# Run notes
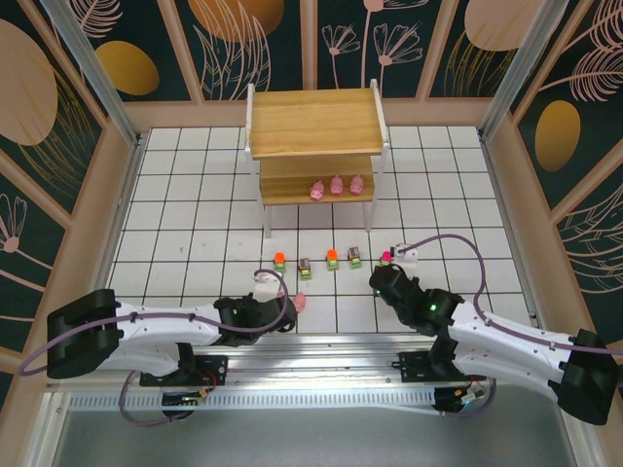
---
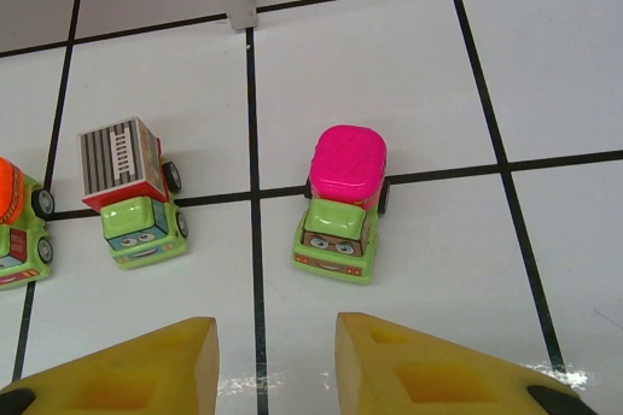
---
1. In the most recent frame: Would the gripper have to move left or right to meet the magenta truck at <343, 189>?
right
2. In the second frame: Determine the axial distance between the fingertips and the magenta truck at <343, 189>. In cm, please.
7.3
